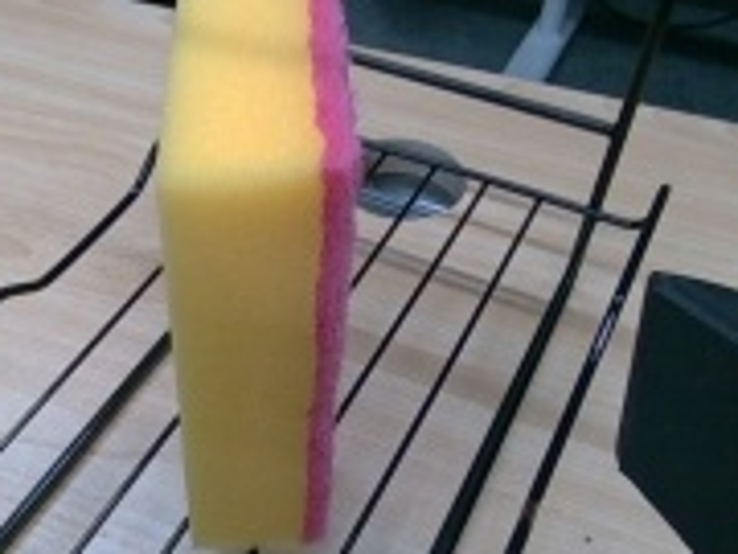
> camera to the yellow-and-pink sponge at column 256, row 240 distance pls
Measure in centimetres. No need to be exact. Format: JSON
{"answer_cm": 14}
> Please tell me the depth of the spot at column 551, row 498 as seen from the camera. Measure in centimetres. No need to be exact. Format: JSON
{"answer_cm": 26}
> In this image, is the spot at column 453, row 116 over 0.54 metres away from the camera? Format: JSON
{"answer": false}
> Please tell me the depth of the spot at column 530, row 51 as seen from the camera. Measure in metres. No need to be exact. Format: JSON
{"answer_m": 1.55}
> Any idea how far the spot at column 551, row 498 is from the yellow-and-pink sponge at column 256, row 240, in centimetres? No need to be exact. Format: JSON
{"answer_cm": 16}
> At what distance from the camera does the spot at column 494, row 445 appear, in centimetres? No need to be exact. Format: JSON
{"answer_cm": 26}
